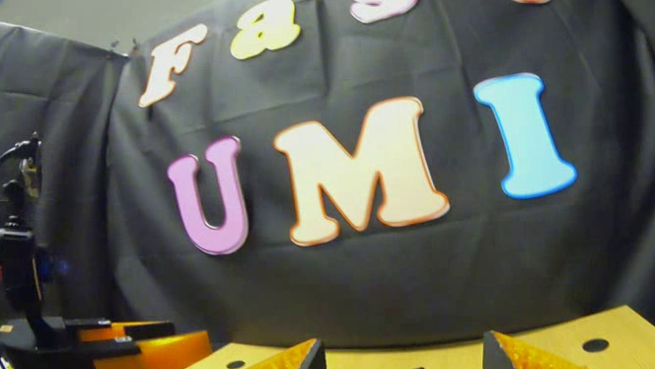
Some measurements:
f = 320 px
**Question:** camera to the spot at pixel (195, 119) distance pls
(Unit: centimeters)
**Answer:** 90.2cm.

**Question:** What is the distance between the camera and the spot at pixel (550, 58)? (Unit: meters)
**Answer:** 0.587m.

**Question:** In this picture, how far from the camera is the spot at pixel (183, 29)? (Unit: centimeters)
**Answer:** 100.6cm.

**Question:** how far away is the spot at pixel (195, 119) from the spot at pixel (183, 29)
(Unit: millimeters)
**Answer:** 507mm.

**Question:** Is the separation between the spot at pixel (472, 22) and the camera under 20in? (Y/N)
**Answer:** N.

